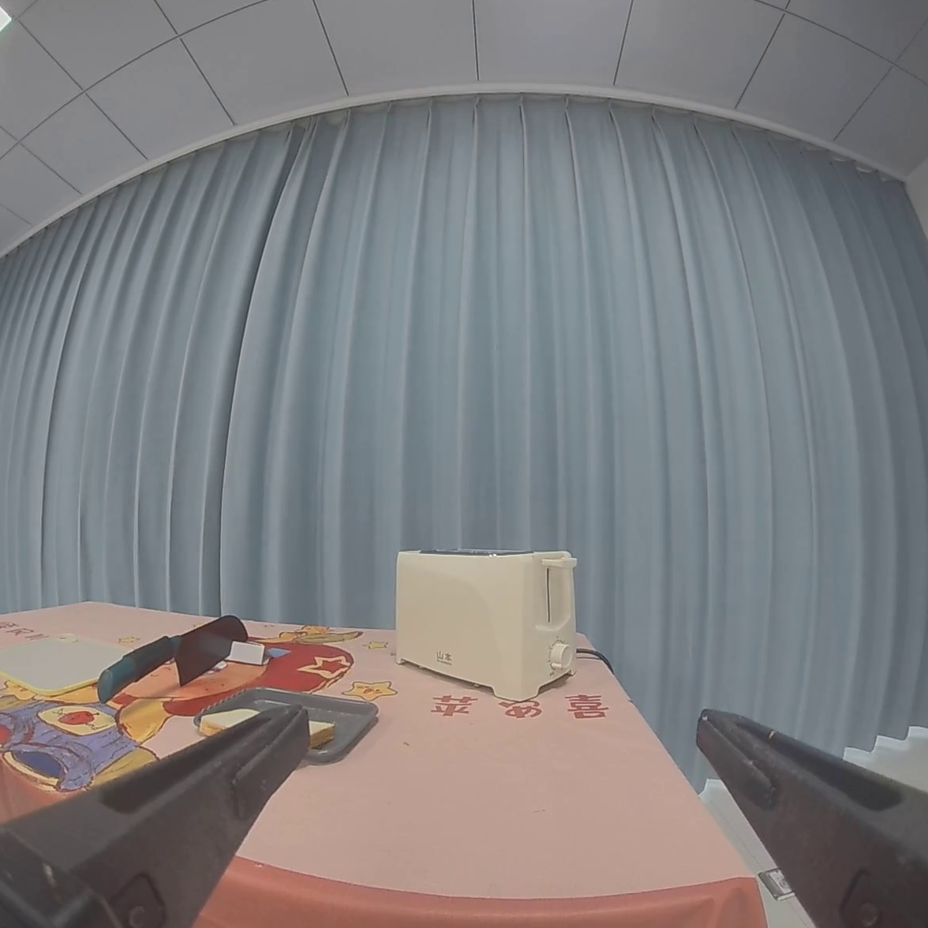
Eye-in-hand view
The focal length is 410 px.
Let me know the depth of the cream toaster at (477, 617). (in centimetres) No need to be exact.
46 cm
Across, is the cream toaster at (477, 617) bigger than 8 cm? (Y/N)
Y
